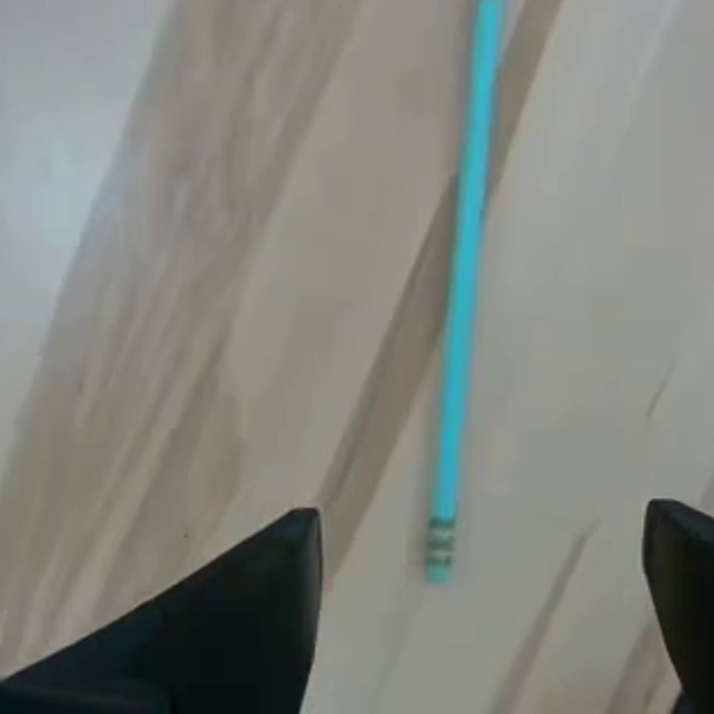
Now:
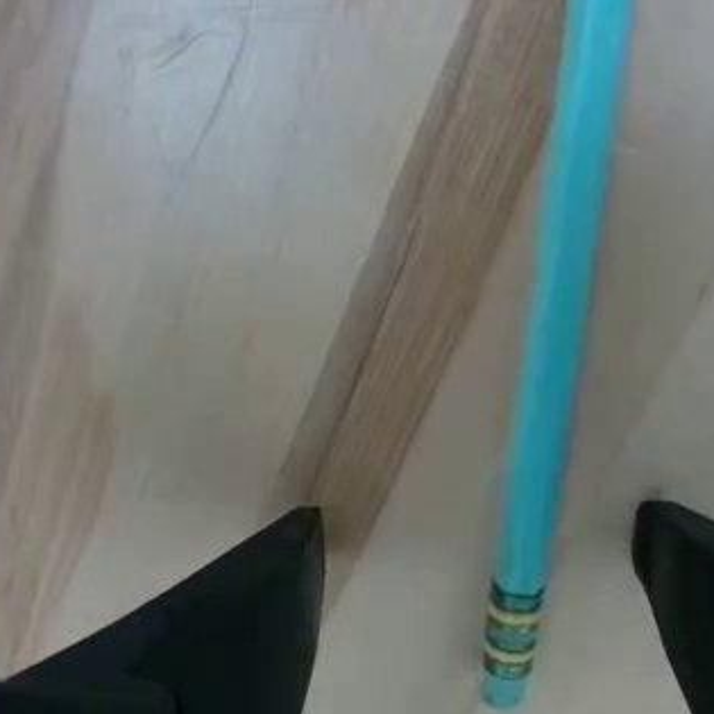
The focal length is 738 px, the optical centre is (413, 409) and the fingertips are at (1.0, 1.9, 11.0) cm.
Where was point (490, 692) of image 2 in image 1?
[430, 575]
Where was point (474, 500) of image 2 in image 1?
[419, 475]
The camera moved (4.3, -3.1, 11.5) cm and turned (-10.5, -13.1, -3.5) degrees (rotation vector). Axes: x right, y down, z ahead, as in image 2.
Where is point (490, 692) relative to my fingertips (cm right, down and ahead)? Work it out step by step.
Same point in image 1: (430, 575)
Lens distortion: small
Corrected for the turn = (430, 575) rotated by (10.5, 13.1, 3.5) degrees = (594, 445)
Parallax in y = 445 - 692 = -247 px
Pixels from centre = 445 - 409 = 36 px
Depth = (focal length * move down - pixels from centre * move ahead) / parallax = (738 * (-3.1) - 36 * 11.5) / (-247) = (-2287.8 - 414) / (-247) = -2701.8 / (-247) = 10.9 cm
Right of the camera = (x - centre x) * depth / focal length = (490 - 413) * 10.9 / 738 = 1.1 cm
Down from the camera = (y - centre y) * depth / focal length = (692 - 409) * 10.9 / 738 = 4.2 cm
Offset = (right, down, depth) - fingertips = (1.1, 4.2, 10.9) - (1.0, 1.9, 11.0) = (0.1, 2.3, -0.1) cm
Is that point where the fingertips would close? no
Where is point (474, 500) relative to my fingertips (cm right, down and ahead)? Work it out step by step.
Same point in image 1: (419, 475)
Lens distortion: small
Corrected for the turn = (419, 475) rotated by (10.5, 13.1, 3.5) degrees = (591, 344)
Parallax in y = 344 - 500 = -156 px
Pixels from centre = 344 - 409 = -65 px
Depth = (focal length * move down - pixels from centre * move ahead) / parallax = (738 * (-3.1) - (-65) * 11.5) / (-156) = (-2287.8 - (-747.5)) / (-156) = -1540.3 / (-156) = 9.9 cm
Right of the camera = (x - centre x) * depth / focal length = (474 - 413) * 9.9 / 738 = 0.8 cm
Down from the camera = (y - centre y) * depth / focal length = (500 - 409) * 9.9 / 738 = 1.2 cm
Offset = (right, down, depth) - fingertips = (0.8, 1.2, 9.9) - (1.0, 1.9, 11.0) = (-0.2, -0.7, -1.1) cm
Is that point where the fingertips would close? maybe
